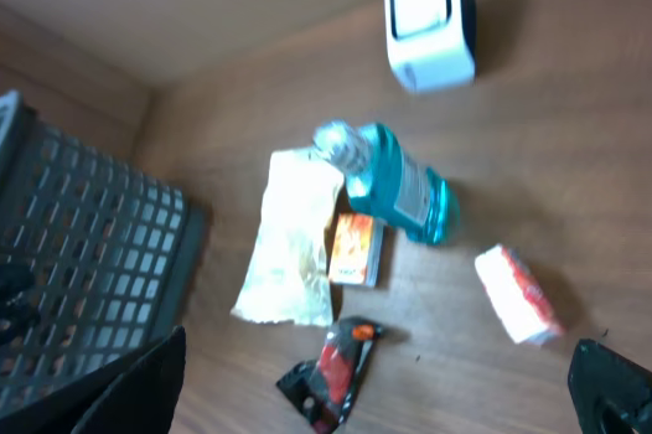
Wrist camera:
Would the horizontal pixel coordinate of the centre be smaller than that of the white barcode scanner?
yes
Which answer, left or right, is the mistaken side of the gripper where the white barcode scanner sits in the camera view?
left
